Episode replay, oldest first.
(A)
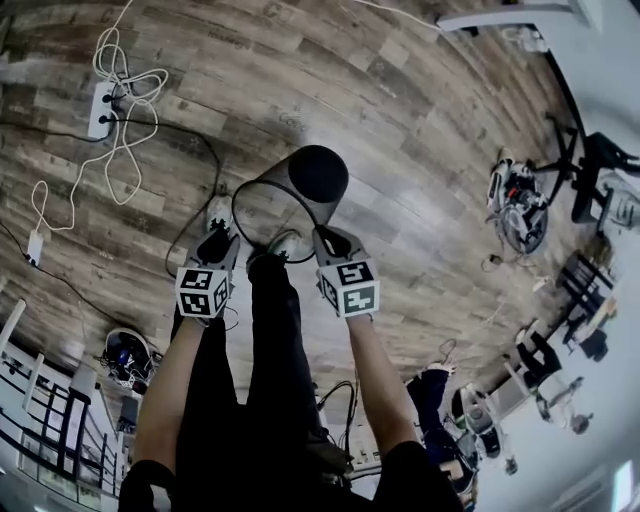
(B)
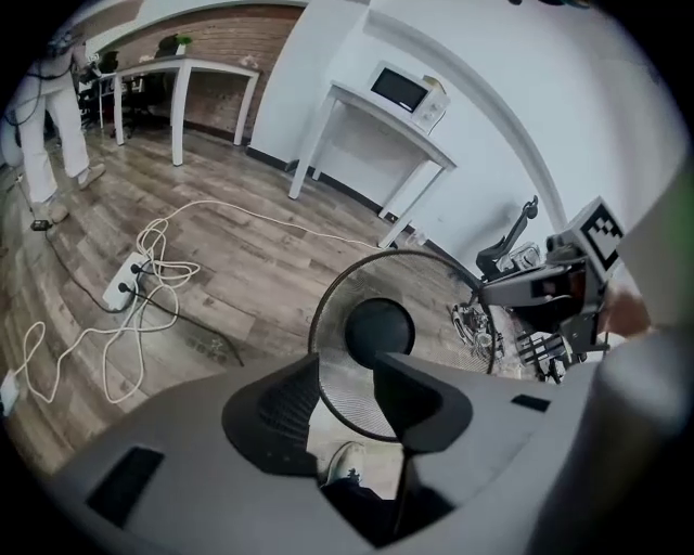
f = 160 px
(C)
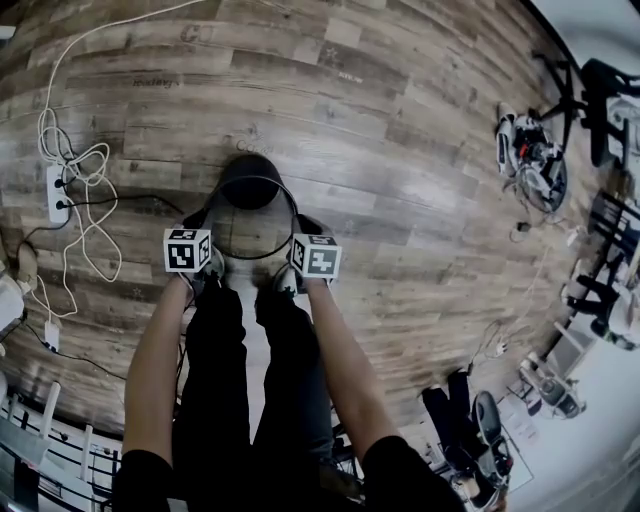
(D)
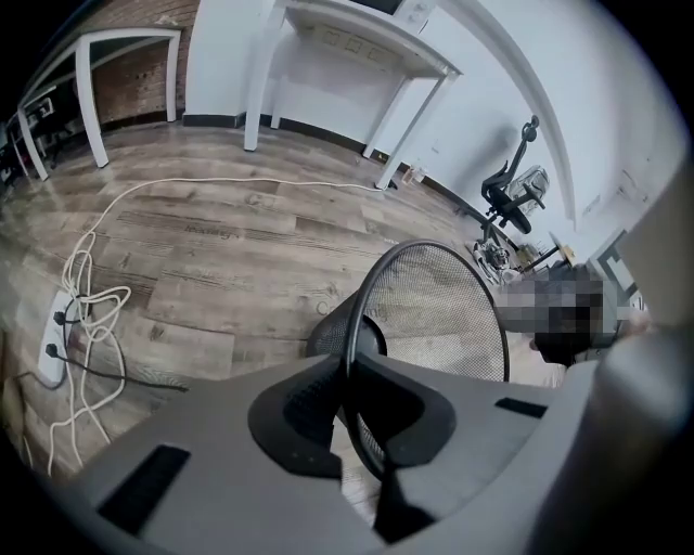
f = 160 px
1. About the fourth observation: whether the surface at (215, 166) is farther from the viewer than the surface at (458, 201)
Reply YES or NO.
NO
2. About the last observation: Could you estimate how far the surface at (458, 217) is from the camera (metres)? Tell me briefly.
Roughly 1.35 m.
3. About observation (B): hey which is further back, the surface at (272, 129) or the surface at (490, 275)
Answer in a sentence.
The surface at (490, 275) lies farther out.
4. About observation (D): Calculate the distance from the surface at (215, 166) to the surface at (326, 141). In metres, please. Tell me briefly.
Straight line: 0.90 m.
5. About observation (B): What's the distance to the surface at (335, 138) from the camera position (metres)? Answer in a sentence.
It's about 1.14 m away.
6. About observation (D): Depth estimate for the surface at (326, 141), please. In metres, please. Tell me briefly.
1.06 m.
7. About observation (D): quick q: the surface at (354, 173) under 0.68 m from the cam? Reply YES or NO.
NO
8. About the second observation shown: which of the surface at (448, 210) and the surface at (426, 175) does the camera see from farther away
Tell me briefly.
Probably the surface at (448, 210).
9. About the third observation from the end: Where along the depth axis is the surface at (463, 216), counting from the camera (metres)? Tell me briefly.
1.40 m.
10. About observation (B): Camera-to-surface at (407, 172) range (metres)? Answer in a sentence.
That's 1.25 m.
